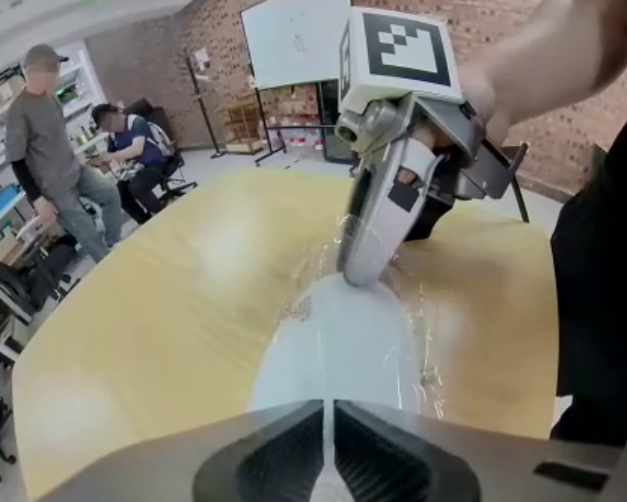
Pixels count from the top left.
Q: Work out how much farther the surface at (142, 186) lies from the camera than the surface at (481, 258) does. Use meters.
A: ~1.51 metres
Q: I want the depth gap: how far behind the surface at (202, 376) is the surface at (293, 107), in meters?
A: ~2.22 metres
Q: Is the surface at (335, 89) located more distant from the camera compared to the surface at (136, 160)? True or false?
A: True
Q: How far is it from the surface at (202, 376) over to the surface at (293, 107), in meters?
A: ~2.78 metres
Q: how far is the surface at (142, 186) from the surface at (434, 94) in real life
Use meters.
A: ~2.25 metres
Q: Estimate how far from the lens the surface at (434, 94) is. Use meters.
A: ~0.12 metres
